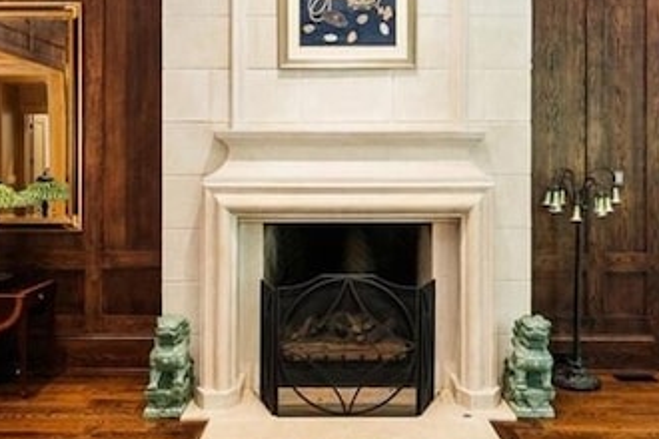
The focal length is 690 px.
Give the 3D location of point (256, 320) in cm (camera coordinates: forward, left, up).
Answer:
(407, 42, -57)

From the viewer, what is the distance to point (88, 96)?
4.49m

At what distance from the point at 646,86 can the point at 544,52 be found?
72 centimetres

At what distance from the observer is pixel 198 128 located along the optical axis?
3957mm

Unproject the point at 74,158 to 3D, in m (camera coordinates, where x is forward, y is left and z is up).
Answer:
(4.54, 1.67, 0.41)

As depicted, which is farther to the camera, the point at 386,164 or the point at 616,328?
the point at 616,328

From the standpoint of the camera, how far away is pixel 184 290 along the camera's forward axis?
13.3 ft

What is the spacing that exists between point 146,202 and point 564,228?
2.77 meters

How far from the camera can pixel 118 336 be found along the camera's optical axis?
464 cm

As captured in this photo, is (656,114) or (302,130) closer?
(302,130)

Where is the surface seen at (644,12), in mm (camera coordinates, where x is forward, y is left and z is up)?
(4445, -2096, 1379)

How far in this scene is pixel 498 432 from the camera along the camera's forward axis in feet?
12.0

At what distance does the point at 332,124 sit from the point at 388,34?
1.98 feet

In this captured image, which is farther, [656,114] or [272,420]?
[656,114]

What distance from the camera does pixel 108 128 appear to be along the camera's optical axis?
453 centimetres

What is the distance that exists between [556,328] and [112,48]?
3458 millimetres

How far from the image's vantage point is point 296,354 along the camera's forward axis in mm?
3933

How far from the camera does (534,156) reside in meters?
4.53

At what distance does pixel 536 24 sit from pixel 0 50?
3.55 metres

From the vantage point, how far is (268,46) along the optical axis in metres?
3.87

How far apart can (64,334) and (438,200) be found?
2.64m
